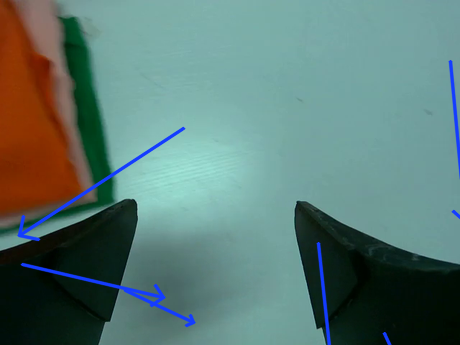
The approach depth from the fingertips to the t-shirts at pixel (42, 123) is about 4.1 inches.
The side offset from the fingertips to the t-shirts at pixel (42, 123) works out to 5.9 inches left.
